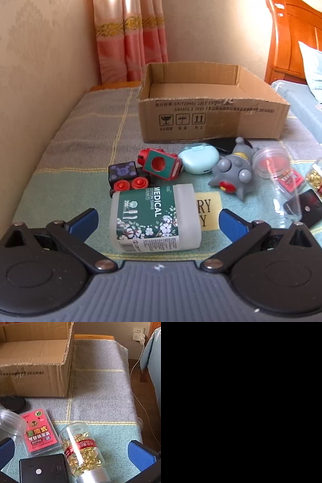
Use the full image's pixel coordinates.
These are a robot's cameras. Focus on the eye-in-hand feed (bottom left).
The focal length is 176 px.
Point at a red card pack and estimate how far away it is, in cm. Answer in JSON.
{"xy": [40, 434], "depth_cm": 27.0}
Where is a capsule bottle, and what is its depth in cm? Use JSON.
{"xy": [85, 455], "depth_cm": 21.6}
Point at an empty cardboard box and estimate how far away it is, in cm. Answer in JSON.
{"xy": [12, 379], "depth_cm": 30.4}
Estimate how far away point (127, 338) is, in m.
1.208
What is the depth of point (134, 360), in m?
1.312
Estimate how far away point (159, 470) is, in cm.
6.9
